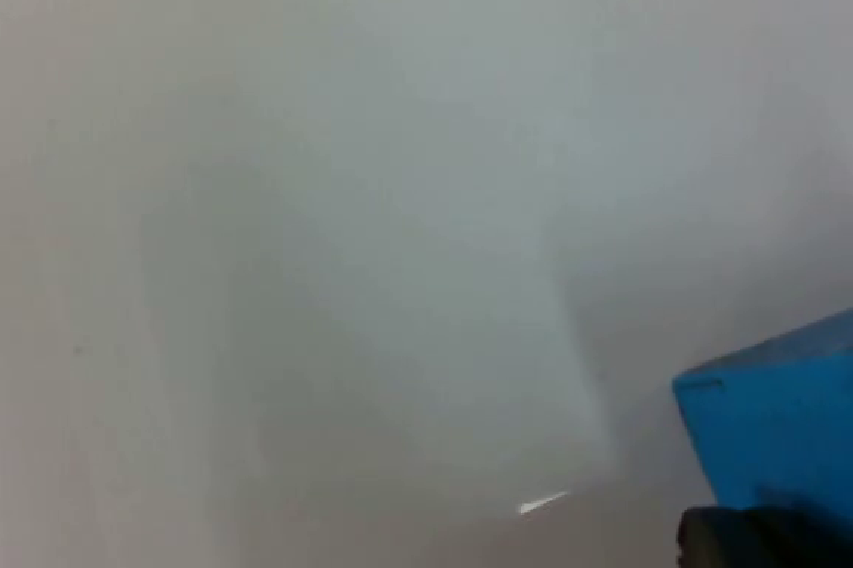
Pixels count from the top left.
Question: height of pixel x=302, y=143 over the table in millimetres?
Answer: Its height is 0 millimetres.

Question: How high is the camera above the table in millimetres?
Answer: It's 142 millimetres up.

